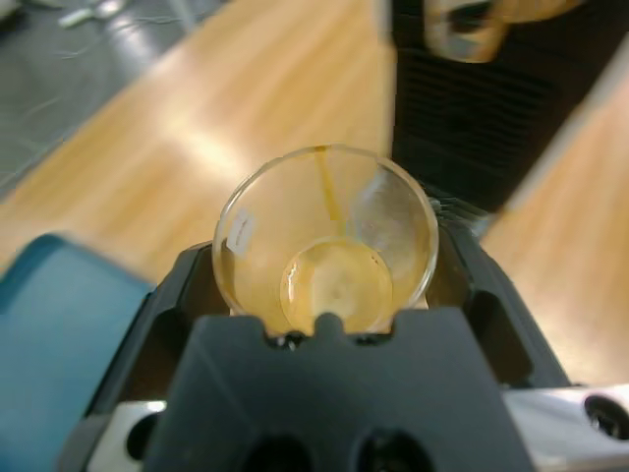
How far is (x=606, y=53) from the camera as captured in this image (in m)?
0.097

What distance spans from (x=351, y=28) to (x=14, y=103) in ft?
8.081

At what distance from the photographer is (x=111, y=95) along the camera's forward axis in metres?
1.578

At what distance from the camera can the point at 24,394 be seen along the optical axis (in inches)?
8.38

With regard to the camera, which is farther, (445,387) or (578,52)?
(578,52)

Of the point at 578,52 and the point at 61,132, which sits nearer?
the point at 578,52

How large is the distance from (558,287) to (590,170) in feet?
0.350

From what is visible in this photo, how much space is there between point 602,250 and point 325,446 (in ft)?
0.842

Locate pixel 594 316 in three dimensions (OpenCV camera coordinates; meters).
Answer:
(0.177, 0.040, 0.186)

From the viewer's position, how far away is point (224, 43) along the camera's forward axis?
0.348 meters

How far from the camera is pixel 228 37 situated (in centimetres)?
35.2

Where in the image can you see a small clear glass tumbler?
(327, 245)

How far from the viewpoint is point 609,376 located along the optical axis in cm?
17.2

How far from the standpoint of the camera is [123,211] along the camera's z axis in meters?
0.269

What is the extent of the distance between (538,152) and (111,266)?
0.309 m

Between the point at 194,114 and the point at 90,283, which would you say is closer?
the point at 90,283

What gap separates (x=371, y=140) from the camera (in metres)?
0.265

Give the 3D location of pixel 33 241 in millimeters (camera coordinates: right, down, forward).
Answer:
(-254, -12, 253)
